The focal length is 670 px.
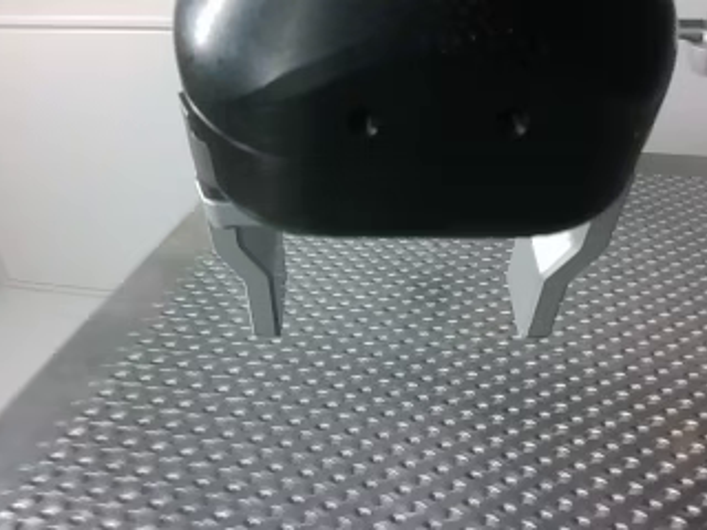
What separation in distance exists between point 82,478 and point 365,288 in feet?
0.877

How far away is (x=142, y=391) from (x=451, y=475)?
0.738 feet

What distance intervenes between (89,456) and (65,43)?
122.6cm

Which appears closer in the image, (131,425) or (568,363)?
(131,425)

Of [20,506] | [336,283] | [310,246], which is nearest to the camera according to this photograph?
[20,506]

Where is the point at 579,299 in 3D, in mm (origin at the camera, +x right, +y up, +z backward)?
(186, -28, -552)

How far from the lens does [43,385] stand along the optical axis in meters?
0.484

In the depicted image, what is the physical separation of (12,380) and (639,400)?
4.858ft

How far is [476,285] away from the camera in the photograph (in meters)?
0.573

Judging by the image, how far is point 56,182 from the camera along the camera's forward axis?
5.309 feet

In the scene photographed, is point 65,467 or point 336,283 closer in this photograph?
point 65,467

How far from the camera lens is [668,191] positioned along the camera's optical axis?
71.2 centimetres

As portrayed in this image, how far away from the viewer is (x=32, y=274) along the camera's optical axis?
1.814m

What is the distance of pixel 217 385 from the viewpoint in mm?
478

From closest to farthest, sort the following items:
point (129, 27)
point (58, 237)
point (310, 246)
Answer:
point (310, 246) → point (129, 27) → point (58, 237)

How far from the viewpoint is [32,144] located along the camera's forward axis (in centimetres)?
157.4

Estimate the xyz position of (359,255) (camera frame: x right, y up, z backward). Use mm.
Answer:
(5, 9, -625)

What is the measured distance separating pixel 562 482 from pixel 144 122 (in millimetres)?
1300

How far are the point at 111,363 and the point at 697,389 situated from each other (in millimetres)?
417

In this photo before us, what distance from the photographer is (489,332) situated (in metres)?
0.518

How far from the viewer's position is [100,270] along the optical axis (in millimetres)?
1750

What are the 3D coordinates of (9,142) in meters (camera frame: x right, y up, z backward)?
(-0.803, 0.286, -1.585)

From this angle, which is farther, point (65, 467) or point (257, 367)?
point (257, 367)
